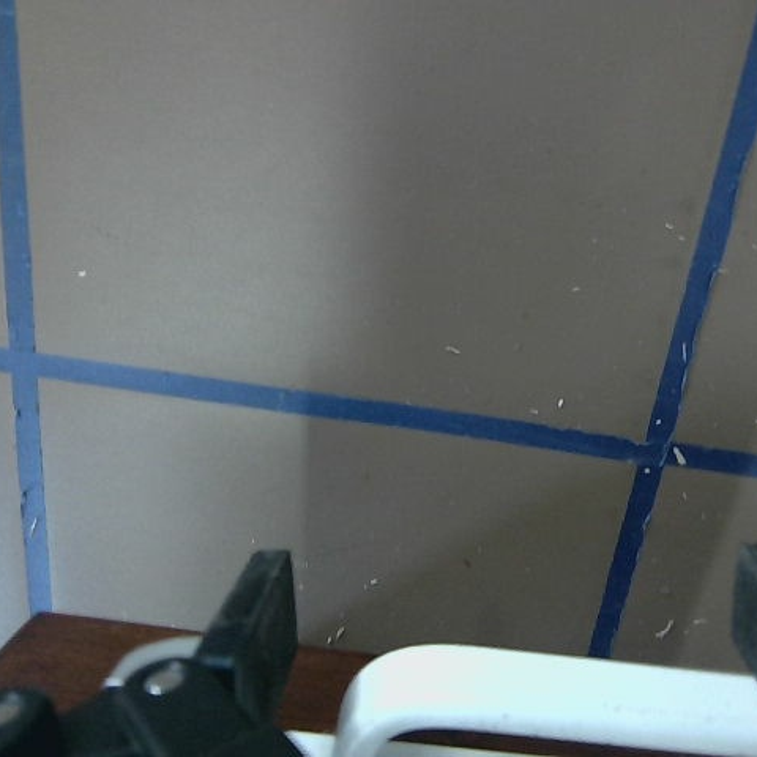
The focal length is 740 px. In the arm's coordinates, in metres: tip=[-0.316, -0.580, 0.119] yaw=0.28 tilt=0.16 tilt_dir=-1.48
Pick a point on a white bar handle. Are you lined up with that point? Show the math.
White bar handle: pixel (574, 688)
Where the gripper would land: (509, 368)
Gap right in the picture ≈ 0.012 m
Gap up in the picture ≈ -0.025 m
Picture right, in the arm's axes = (cos(yaw), sin(yaw)) = (cos(0.28), sin(0.28)) = (0.961, 0.276)
Picture up, in the arm's axes = (-sin(yaw), cos(yaw)) = (-0.276, 0.961)
Move = gap right × picture right + gap up × picture up = 0.012 × (0.961, 0.276) + (-0.025) × (-0.276, 0.961) = (0.018, -0.021) m
New position = tip + move = (-0.316, -0.580) + (0.018, -0.021) = (-0.298, -0.601) m
Distance to move = √(0.018² + (-0.021)²) = 0.028 m
Lined up (within 0.02 m)? 0.028 ≥ 0.02, so no
